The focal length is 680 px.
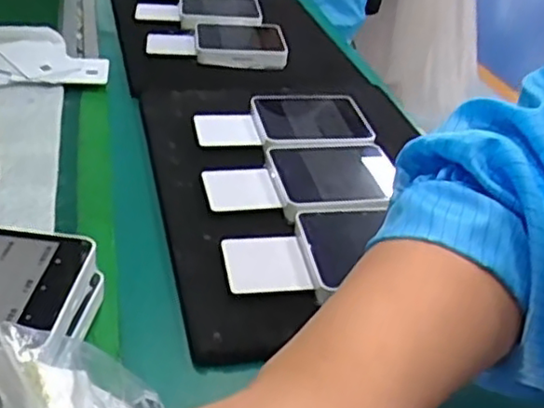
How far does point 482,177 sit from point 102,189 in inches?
12.54

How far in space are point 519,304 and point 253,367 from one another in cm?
18.0

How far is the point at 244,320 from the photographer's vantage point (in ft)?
1.336

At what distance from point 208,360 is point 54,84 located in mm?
336

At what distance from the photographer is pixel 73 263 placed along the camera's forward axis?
35.0 cm

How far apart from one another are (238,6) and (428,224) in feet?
1.952

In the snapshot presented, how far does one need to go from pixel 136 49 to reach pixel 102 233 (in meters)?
0.341

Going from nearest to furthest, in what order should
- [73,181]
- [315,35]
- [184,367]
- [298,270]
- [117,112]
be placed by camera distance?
1. [184,367]
2. [298,270]
3. [73,181]
4. [117,112]
5. [315,35]

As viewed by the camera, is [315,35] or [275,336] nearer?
[275,336]

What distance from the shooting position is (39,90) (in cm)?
60.1

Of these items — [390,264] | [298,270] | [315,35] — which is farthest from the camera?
[315,35]

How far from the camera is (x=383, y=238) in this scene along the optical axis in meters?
0.272

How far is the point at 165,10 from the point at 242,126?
26.1 centimetres

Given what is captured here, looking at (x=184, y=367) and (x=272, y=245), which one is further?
(x=272, y=245)

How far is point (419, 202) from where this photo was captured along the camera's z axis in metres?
0.271

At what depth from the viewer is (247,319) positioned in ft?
1.338

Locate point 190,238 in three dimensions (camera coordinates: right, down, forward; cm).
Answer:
(-5.7, 2.4, 47.1)

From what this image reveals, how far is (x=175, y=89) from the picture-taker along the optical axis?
66.0 centimetres

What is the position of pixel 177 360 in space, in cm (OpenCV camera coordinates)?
(-5.5, 9.1, 39.1)

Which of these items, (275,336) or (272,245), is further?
(272,245)

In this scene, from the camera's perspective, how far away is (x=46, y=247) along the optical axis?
0.354m

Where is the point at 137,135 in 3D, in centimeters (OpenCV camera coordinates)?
(-11.8, -6.0, 59.3)

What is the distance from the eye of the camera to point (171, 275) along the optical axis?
443 millimetres
